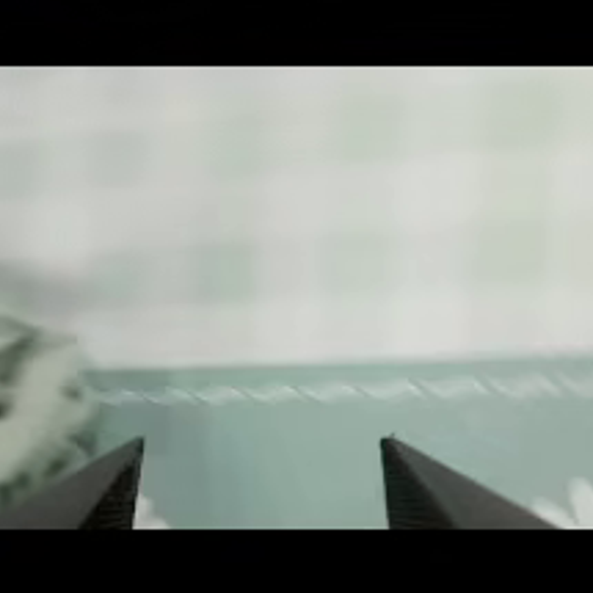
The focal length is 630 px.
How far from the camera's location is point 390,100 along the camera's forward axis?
0.373 metres

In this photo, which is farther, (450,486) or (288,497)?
(288,497)

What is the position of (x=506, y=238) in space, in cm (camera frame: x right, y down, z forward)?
(11.5, -3.2, 36.0)

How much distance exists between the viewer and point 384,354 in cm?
37.5

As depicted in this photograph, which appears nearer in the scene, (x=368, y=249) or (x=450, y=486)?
(x=450, y=486)

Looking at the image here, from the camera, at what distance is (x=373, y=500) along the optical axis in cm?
37.5

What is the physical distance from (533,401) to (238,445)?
176 millimetres

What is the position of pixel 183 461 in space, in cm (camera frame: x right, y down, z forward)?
(-7.4, 10.8, 40.5)

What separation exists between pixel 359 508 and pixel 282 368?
0.096m

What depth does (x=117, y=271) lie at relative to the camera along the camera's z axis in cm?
41.5

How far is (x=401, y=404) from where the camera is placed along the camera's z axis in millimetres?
372

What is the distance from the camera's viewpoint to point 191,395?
404 mm

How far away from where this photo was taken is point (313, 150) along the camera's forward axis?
1.265 feet

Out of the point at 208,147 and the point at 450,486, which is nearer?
the point at 450,486

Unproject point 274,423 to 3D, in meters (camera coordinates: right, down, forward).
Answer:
(-0.014, 0.079, 0.391)

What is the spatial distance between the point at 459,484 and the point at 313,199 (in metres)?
0.253

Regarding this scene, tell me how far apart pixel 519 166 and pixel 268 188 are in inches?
5.62

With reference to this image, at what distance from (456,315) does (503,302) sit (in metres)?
0.026

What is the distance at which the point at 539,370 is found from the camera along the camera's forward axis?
1.163 ft

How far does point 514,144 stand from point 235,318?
18.8 centimetres

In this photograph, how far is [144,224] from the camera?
1.347ft
